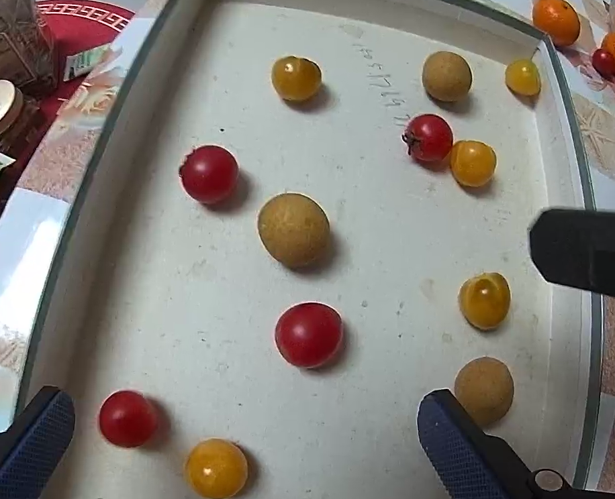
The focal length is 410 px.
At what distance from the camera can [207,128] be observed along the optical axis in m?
0.181

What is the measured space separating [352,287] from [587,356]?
106 millimetres

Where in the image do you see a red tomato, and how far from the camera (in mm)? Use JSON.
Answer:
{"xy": [307, 333], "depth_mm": 135}

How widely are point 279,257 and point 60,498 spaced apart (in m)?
0.132

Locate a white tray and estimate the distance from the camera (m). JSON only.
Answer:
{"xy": [131, 93], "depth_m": 0.154}

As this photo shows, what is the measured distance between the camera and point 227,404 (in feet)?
0.468

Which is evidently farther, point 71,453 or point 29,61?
point 29,61

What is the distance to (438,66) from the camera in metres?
0.184

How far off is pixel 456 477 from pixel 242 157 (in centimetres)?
14.7

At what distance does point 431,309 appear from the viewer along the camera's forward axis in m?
0.163

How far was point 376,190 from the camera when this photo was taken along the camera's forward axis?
17.8 centimetres

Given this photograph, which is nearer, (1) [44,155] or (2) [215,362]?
(2) [215,362]

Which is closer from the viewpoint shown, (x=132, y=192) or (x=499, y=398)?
(x=499, y=398)

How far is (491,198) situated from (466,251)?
33 millimetres

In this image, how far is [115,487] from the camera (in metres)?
0.127

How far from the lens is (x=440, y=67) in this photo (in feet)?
0.601

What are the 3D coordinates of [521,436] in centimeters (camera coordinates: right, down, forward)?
(9.7, 7.9, 15.2)

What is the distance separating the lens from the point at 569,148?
17.7cm

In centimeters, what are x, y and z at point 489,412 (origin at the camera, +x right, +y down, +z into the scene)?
(6.9, 5.8, 13.4)
